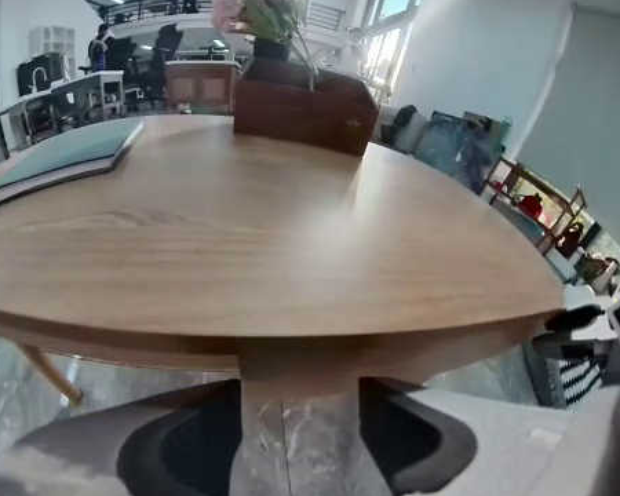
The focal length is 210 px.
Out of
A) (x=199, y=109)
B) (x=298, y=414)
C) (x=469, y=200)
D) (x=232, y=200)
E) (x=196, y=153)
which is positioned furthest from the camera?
(x=199, y=109)

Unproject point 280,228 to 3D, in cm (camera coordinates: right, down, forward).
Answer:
(-1.4, -1.0, 9.9)

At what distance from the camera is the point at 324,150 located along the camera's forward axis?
277 mm

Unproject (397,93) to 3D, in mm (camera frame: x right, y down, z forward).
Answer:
(1355, -2415, 2787)

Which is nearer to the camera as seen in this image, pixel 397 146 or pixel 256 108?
pixel 256 108

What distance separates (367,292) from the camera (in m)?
0.079

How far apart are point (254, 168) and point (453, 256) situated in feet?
0.510

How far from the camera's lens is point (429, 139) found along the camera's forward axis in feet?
5.434

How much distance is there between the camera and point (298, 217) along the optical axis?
0.349ft

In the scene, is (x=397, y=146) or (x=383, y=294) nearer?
(x=383, y=294)

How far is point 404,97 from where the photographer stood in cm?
264.2

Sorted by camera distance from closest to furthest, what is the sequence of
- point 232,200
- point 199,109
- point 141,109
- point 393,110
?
1. point 232,200
2. point 199,109
3. point 141,109
4. point 393,110

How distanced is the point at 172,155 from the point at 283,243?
15.3 cm

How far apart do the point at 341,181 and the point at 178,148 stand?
0.165 metres

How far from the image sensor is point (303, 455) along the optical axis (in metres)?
0.301

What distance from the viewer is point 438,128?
154.4cm

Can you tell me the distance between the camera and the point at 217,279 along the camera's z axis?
2.64 inches

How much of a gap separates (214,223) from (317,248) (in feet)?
0.166

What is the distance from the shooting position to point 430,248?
0.115 metres

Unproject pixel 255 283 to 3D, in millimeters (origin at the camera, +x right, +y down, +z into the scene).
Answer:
(-19, 12, 70)

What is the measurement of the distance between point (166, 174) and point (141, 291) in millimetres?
110

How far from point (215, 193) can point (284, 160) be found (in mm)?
99

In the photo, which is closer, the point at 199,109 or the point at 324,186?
the point at 324,186
